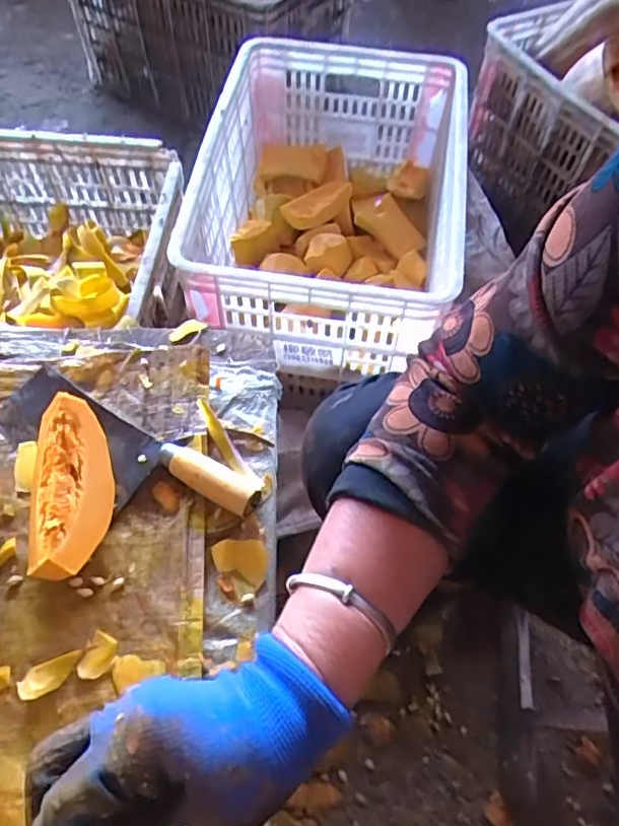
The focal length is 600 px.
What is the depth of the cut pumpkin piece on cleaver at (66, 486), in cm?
50.9
